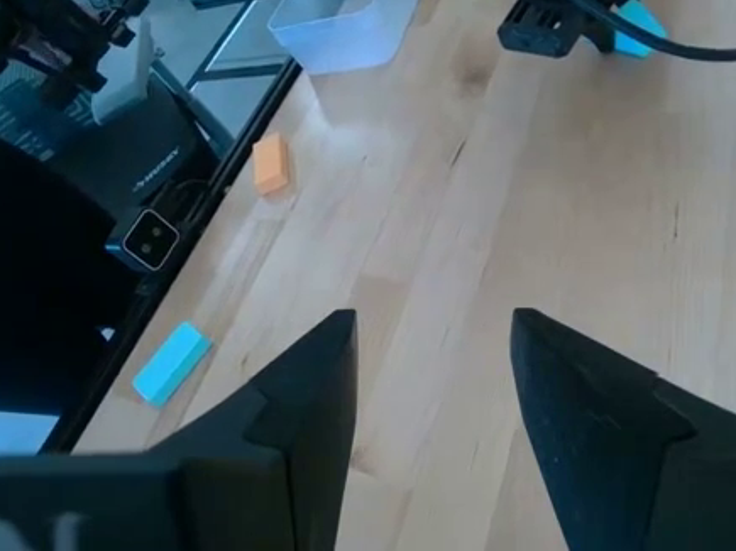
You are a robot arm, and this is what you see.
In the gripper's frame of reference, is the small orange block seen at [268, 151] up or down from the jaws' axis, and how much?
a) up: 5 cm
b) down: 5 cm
b
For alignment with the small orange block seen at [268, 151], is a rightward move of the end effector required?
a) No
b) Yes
a
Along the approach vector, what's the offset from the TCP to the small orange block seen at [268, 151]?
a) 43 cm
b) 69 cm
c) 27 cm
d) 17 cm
a
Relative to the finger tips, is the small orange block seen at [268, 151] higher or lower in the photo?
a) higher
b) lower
a
